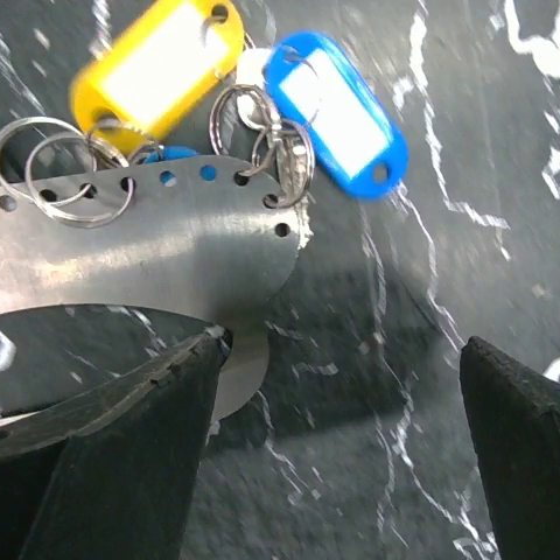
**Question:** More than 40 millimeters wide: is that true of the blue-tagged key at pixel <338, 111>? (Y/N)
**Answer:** N.

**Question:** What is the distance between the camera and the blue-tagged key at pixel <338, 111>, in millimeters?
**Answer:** 129

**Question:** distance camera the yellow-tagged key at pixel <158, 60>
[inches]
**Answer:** 4.9

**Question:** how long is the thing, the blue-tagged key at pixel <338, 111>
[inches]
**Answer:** 1.9

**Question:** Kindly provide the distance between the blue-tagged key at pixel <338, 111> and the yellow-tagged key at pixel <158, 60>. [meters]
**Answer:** 0.046

